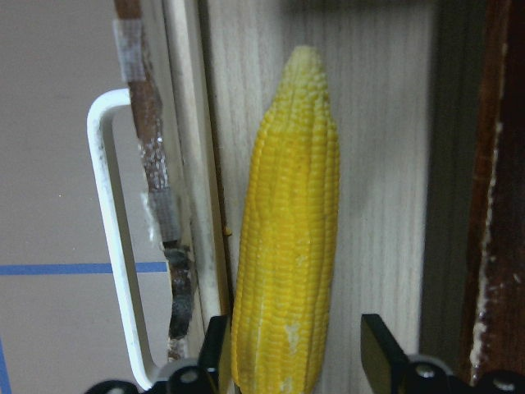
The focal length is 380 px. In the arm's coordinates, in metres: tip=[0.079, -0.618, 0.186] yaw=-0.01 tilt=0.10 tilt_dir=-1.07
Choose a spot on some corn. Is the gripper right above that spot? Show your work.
Corn: at (280, 324)
Spot straight below the gripper: (287, 305)
Gap right in the picture ≈ -0.004 m
Gap up in the picture ≈ -0.010 m
Picture right, in the arm's axes = (cos(yaw), sin(yaw)) = (cos(-0.01), sin(-0.01)) = (1.000, -0.010)
Picture up, in the arm's axes = (-sin(yaw), cos(yaw)) = (0.010, 1.000)
Move = gap right × picture right + gap up × picture up = -0.004 × (1.000, -0.010) + (-0.010) × (0.010, 1.000) = (-0.004, -0.010) m
Goal = tip + move = (0.079, -0.618) + (-0.004, -0.010) = (0.075, -0.628) m
Distance to move = √((-0.004)² + (-0.010)²) = 0.011 m
Lined up (within 0.02 m)? 0.011 < 0.02, so yes
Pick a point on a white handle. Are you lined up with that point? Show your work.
White handle: at (104, 107)
Spot straight below the gripper: (287, 305)
Gap right in the picture ≈ -0.080 m
Gap up in the picture ≈ 0.096 m
Picture right, in the arm's axes = (cos(yaw), sin(yaw)) = (cos(-0.01), sin(-0.01)) = (1.000, -0.010)
Picture up, in the arm's axes = (-sin(yaw), cos(yaw)) = (0.010, 1.000)
Move = gap right × picture right + gap up × picture up = -0.080 × (1.000, -0.010) + 0.096 × (0.010, 1.000) = (-0.079, 0.097) m
Goal = tip + move = (0.079, -0.618) + (-0.079, 0.097) = (0.000, -0.521) m
Distance to move = √((-0.079)² + 0.097²) = 0.125 m
Lined up (within 0.02 m)? 0.125 ≥ 0.02, so no
